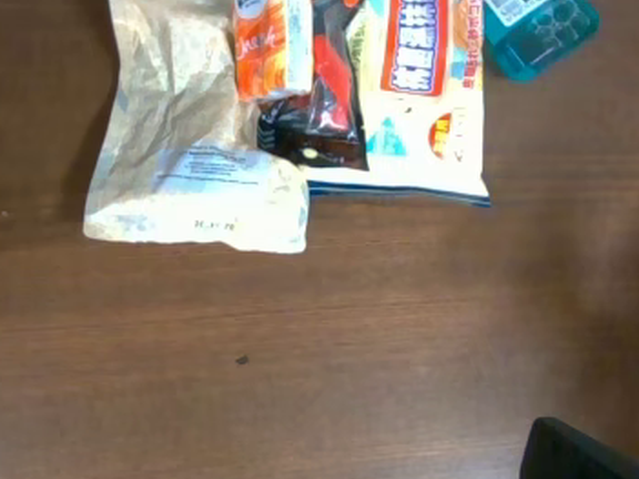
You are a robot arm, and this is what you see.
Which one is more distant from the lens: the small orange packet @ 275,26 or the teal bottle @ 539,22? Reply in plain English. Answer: Of the small orange packet @ 275,26 and the teal bottle @ 539,22, the one sitting further away is the teal bottle.
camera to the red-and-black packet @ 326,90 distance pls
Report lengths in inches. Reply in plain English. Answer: The range from the camera to the red-and-black packet @ 326,90 is 16 inches.
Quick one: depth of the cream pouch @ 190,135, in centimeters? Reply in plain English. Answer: The cream pouch @ 190,135 appears at a camera distance of 38 centimeters.
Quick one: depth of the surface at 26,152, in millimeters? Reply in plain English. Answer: The surface at 26,152 has a depth from the camera of 387 millimeters.
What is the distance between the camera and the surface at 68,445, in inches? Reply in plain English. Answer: In camera coordinates, the surface at 68,445 has a depth of 14 inches.
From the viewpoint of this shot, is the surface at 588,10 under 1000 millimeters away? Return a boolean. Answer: True
